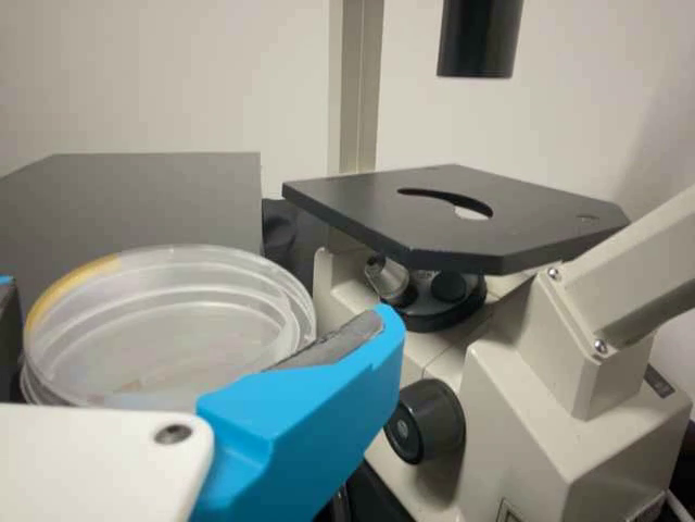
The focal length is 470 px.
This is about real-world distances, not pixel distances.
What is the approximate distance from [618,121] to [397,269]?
365mm

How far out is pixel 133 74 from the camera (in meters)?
0.844

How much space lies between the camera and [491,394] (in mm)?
238

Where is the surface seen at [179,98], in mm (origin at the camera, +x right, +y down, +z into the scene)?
(-297, -298, 869)

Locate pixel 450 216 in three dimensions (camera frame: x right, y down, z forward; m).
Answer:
(0.062, -0.026, 0.273)

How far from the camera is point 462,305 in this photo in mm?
299

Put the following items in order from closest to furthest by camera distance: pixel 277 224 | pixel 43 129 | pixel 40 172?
pixel 40 172
pixel 277 224
pixel 43 129

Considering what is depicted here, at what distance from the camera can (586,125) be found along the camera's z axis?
1.804 feet

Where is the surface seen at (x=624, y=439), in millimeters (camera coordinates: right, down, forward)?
(132, 83, 223)

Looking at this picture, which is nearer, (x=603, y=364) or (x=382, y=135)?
(x=603, y=364)

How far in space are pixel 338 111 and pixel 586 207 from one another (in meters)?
0.196

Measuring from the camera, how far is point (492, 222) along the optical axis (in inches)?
10.39

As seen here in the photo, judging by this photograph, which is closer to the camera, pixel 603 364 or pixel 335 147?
pixel 603 364

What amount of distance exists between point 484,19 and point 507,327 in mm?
163

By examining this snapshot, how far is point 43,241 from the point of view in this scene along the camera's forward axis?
29.3 cm

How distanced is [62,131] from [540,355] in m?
0.925

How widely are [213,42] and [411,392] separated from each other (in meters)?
0.781

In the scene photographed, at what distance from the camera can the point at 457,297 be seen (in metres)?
0.298

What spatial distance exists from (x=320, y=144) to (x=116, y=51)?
386mm

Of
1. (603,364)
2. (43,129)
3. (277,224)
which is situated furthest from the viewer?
(43,129)

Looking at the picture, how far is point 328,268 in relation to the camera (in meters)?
0.369

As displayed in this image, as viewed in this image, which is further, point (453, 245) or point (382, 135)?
point (382, 135)

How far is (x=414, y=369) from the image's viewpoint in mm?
288
